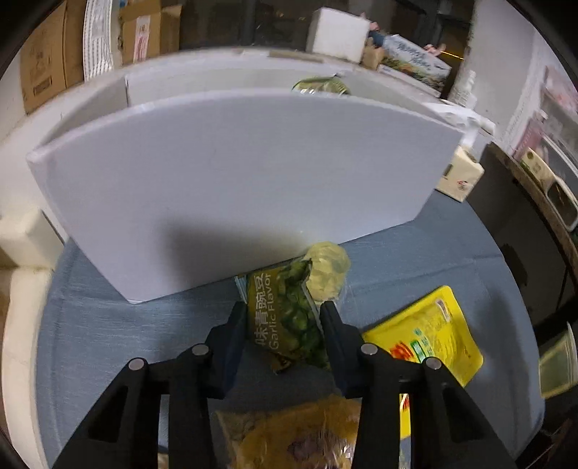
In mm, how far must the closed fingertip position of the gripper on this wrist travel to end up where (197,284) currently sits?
59

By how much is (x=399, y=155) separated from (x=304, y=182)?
0.069 m

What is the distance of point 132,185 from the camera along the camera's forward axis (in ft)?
0.216

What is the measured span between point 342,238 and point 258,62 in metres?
0.226

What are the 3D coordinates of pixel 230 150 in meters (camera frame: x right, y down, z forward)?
(-0.020, -0.037, 0.074)

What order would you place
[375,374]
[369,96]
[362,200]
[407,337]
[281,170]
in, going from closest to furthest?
[375,374]
[281,170]
[407,337]
[362,200]
[369,96]

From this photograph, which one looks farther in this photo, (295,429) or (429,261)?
(429,261)

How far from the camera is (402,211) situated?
0.186m

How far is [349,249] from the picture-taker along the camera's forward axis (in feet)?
0.593

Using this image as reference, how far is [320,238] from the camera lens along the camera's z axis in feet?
0.518

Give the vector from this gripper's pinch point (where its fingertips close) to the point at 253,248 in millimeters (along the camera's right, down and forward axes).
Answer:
(-19, -36, 2)

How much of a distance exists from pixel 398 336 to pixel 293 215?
0.319 ft

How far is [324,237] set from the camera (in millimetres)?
160

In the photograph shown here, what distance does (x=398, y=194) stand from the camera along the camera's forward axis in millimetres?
157

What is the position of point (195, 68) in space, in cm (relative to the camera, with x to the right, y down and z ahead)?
(-9.8, -19.9, 16.8)

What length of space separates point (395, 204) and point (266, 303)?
13.3cm

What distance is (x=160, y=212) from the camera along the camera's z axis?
82 millimetres

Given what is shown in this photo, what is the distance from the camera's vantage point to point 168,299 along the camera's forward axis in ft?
0.437

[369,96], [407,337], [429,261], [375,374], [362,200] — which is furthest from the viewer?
[369,96]

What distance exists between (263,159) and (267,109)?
0.072 ft

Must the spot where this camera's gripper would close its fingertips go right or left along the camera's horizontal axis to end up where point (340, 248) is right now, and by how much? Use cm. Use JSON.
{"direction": "right", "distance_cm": 3.6}

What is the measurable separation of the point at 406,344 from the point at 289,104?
13.8 cm

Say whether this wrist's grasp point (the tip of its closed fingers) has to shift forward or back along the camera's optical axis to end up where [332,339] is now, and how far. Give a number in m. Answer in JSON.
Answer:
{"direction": "back", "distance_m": 0.045}

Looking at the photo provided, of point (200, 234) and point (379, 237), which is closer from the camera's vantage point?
point (200, 234)

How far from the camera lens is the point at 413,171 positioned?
13.8 centimetres

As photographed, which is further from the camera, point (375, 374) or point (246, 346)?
point (246, 346)

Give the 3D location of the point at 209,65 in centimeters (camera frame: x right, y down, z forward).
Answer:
(-8.3, -20.4, 17.2)
